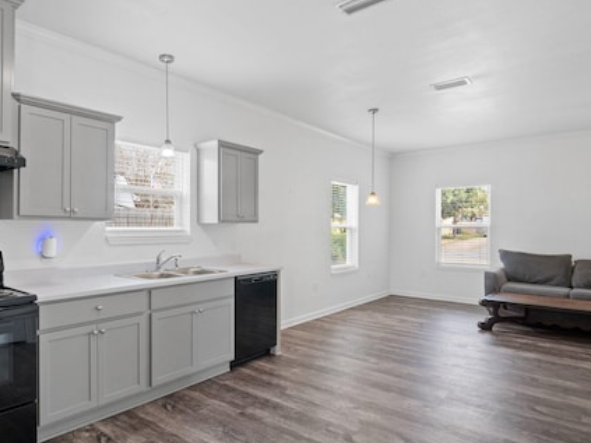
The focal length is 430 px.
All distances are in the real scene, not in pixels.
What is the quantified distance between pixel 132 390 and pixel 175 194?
1882 millimetres

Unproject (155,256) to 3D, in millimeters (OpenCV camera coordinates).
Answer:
(-1288, 322, 3848)

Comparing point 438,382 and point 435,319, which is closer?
point 438,382

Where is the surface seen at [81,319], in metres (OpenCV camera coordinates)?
(-1.37, 0.63, 2.64)

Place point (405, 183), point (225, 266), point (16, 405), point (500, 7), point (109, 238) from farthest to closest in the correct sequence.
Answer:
point (405, 183), point (225, 266), point (109, 238), point (500, 7), point (16, 405)

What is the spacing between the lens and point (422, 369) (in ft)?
13.2

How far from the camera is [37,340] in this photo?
237 cm

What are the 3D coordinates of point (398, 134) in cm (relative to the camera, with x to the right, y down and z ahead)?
(155, -131, 666)

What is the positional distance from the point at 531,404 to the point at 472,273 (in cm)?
432

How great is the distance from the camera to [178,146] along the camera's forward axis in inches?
161

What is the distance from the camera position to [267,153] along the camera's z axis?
207 inches

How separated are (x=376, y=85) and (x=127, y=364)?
3438 mm

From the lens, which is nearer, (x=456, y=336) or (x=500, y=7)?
(x=500, y=7)

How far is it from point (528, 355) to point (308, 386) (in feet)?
8.19

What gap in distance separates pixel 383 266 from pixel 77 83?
20.1 ft

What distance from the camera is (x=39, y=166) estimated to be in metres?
2.81

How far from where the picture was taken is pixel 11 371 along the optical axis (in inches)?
88.5

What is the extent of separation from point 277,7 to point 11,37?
5.47 feet

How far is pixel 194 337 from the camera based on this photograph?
3.43 meters

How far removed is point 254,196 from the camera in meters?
4.64

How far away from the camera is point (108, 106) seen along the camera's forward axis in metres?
3.51

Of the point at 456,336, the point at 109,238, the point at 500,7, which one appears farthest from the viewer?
the point at 456,336
